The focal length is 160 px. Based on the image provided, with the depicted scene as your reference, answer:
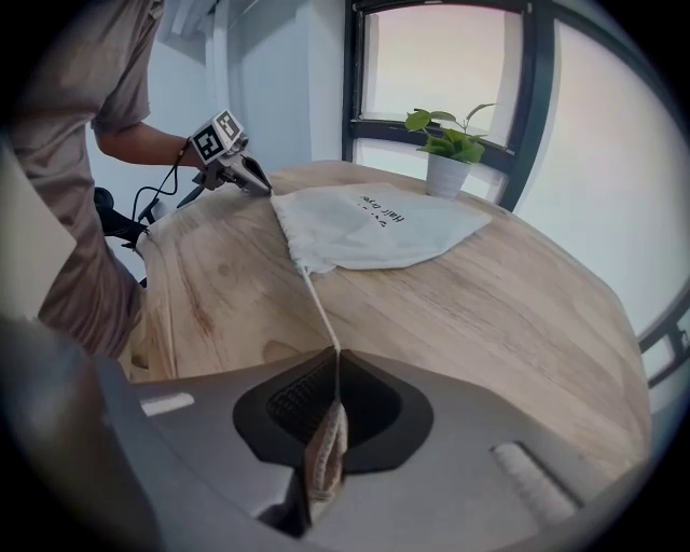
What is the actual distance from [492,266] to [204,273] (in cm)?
37.4

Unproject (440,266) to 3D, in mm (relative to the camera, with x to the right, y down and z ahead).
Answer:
(113, -9, 179)

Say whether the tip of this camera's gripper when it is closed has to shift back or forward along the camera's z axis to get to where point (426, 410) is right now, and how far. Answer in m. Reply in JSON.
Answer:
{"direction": "back", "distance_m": 0.062}

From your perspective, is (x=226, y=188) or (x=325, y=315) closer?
(x=325, y=315)

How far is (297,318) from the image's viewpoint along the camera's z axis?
0.131m

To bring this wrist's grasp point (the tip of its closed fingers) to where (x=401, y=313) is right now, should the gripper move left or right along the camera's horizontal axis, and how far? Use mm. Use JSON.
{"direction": "right", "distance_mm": 56}

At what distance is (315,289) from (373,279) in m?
0.058

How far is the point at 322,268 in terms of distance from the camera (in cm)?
17.1

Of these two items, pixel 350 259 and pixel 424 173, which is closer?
pixel 350 259

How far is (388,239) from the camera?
0.201 metres

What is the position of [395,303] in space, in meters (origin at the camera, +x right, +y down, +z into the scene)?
(0.045, 0.026, 0.143)

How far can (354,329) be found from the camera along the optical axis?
12.6 cm

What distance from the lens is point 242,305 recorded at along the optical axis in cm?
13.7

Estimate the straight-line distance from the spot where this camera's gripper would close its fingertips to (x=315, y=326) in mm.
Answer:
29

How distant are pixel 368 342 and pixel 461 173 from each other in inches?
15.46

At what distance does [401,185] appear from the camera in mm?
399

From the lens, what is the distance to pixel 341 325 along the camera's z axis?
128mm

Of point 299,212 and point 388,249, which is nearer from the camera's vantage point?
point 388,249

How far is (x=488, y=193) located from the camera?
1.937 feet

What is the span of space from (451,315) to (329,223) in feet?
0.609

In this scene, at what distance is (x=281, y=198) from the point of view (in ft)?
0.912

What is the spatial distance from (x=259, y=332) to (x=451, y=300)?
0.177 metres

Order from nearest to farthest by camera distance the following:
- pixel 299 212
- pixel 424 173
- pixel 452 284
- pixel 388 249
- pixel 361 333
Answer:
1. pixel 361 333
2. pixel 452 284
3. pixel 388 249
4. pixel 299 212
5. pixel 424 173

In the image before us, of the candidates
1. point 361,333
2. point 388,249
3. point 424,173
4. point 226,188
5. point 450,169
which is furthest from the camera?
point 424,173

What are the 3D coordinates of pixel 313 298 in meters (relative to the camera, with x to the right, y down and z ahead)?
(-0.029, 0.021, 0.146)

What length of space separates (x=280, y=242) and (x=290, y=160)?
89.3 cm

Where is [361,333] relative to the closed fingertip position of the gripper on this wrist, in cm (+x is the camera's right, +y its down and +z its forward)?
(2.0, -0.7, 1.7)
